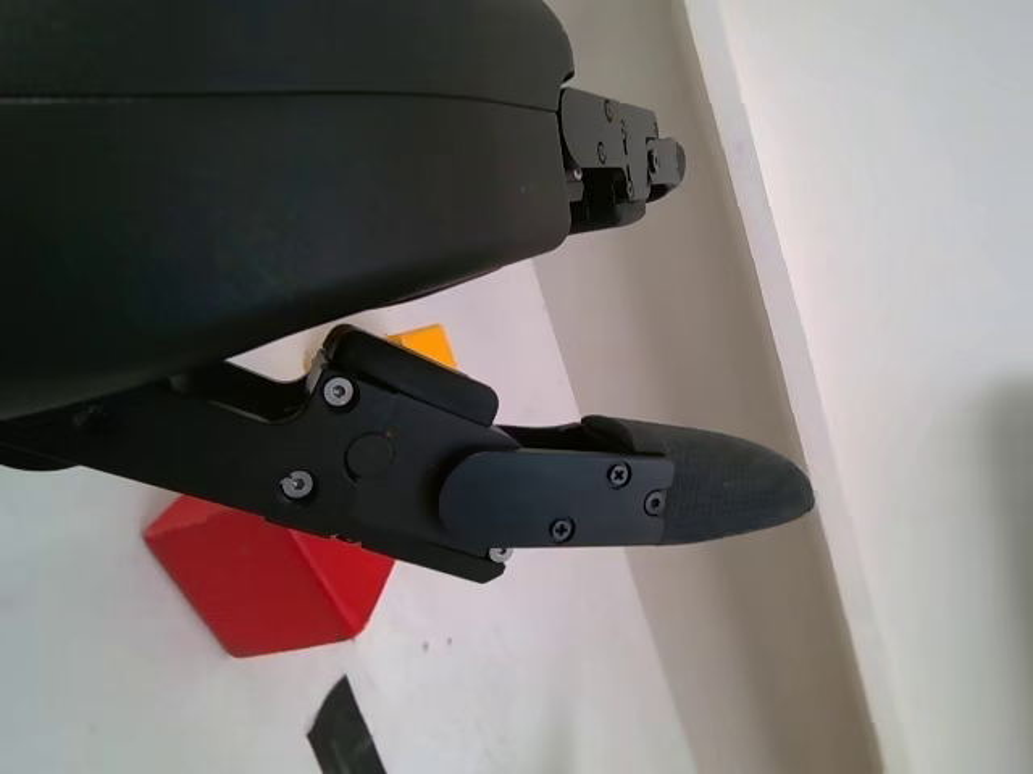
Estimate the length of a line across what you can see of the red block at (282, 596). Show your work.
True span ≈ 5.9 cm
Endpoints: (156, 560), (368, 622)
Span in the image = √((368 − 156)² + (622 − 560)²) = 221 px
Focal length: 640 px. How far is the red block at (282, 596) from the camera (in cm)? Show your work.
Distance = focal length × true span ÷ span in the image = 640 × 5.9 ÷ 221 = 17.1 cm
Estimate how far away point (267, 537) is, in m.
0.159
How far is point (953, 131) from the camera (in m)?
0.573
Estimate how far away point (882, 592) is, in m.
0.677
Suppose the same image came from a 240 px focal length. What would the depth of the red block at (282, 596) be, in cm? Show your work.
Distance = focal length × true span ÷ span in the image = 240 × 5.9 ÷ 221 = 6.4 cm
